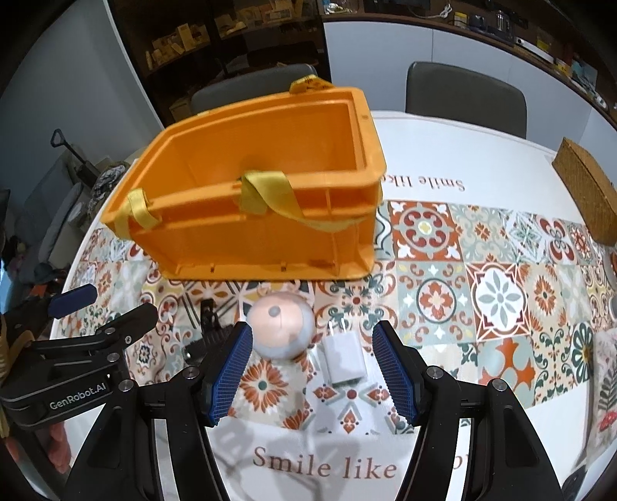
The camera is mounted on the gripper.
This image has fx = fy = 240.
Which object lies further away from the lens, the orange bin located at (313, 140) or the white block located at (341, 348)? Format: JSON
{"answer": "orange bin"}
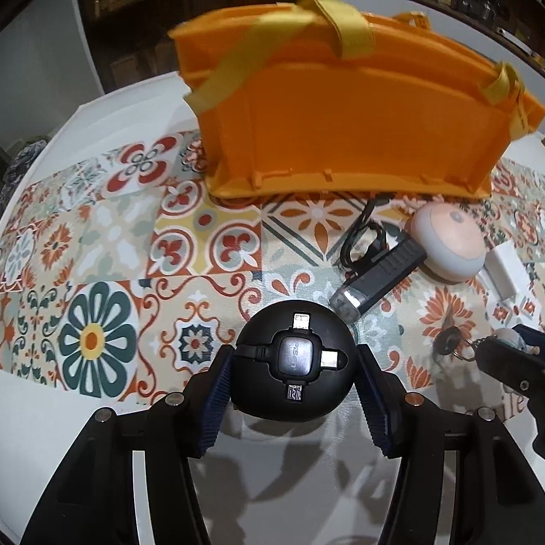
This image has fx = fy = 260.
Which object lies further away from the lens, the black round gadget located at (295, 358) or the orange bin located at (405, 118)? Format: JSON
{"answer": "orange bin"}
